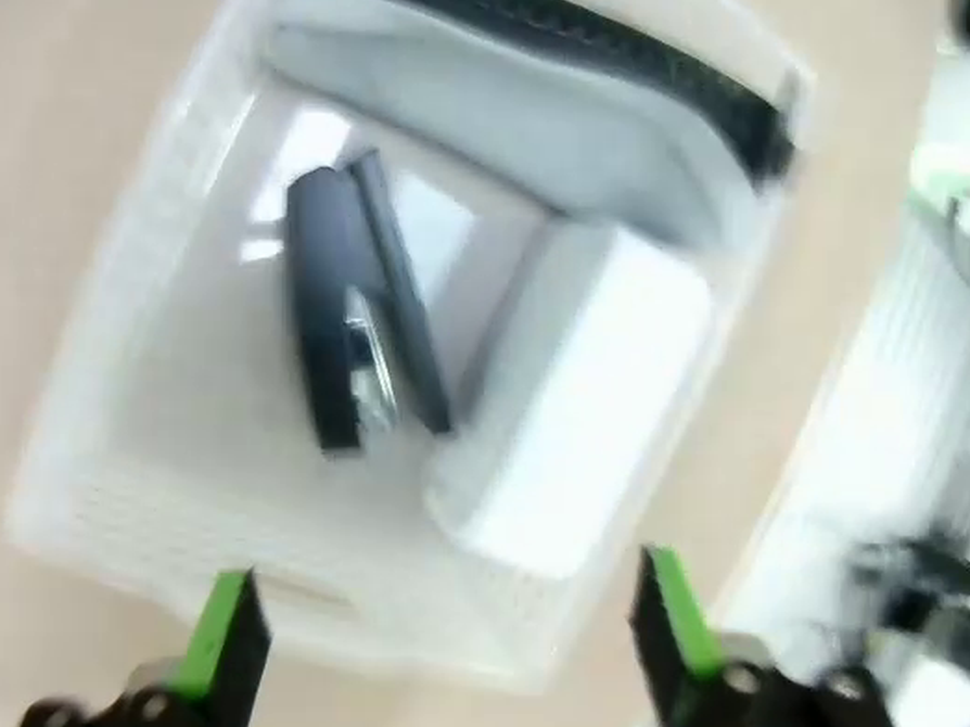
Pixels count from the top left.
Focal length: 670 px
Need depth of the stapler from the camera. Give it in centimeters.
approximately 25 cm
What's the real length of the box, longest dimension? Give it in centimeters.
approximately 13 cm
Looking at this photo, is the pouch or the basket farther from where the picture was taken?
the basket
